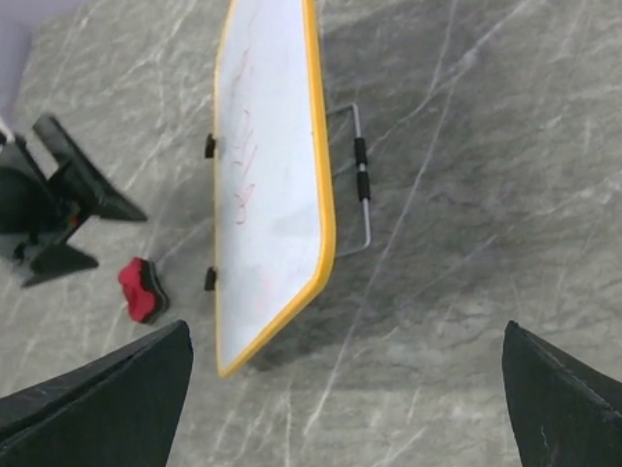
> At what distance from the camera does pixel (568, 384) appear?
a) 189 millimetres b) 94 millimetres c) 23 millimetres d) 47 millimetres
b
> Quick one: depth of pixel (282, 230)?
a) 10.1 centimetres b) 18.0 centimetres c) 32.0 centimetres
c
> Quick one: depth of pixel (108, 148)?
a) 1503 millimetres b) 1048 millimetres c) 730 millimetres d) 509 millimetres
c
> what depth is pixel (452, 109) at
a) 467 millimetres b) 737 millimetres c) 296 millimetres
a
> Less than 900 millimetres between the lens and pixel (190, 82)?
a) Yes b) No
a
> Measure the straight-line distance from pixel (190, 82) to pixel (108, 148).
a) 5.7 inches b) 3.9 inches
a
